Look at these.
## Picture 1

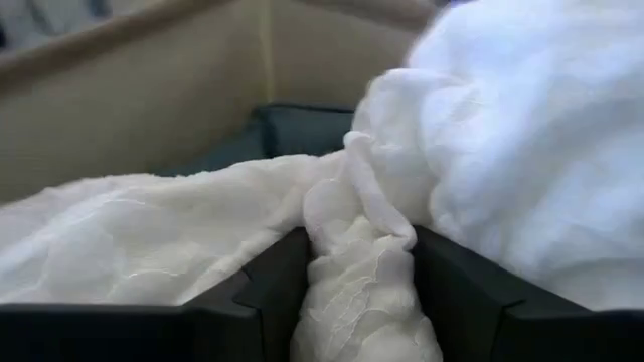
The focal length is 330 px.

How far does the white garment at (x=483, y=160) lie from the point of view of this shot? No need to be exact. 8 cm
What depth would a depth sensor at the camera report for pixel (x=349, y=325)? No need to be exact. 8 cm
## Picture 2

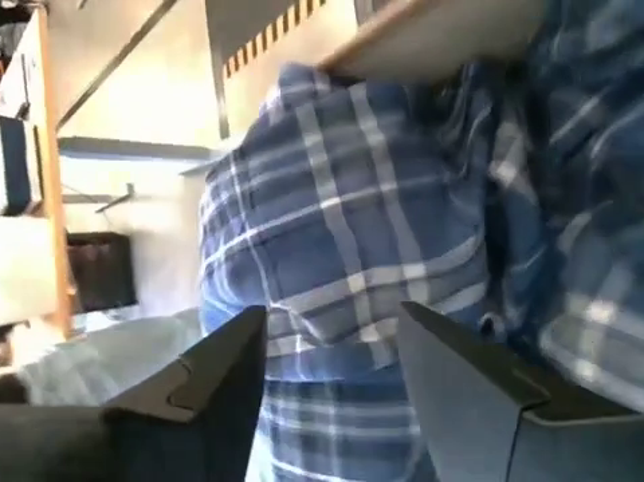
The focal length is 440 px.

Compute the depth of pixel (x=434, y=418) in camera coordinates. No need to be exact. 9 cm
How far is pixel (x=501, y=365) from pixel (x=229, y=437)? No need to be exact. 5 cm
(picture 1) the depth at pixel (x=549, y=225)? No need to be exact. 7 cm
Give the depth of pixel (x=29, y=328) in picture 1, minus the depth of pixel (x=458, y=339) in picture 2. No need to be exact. -5 cm
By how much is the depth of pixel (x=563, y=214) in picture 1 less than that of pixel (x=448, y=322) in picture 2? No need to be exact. 2 cm
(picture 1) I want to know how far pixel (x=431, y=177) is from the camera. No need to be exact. 10 cm
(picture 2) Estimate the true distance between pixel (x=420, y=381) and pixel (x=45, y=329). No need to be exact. 145 cm
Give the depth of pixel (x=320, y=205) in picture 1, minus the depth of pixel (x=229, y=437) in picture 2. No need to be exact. 3 cm
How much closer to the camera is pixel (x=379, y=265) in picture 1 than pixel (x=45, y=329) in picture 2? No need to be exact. 116 cm
